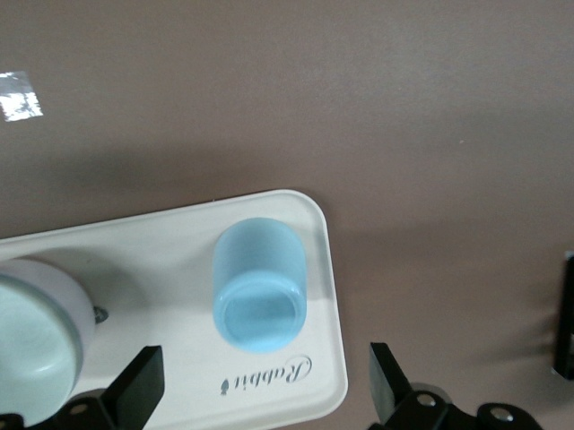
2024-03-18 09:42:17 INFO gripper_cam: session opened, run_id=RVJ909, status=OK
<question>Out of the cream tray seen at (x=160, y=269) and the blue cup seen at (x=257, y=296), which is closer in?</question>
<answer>blue cup</answer>
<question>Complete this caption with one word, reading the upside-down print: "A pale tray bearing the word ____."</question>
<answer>Rabbit</answer>
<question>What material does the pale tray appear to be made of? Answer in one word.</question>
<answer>Plastic</answer>
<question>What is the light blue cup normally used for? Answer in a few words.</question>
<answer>Holding drinks</answer>
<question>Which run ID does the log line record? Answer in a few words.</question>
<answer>RVJ909</answer>
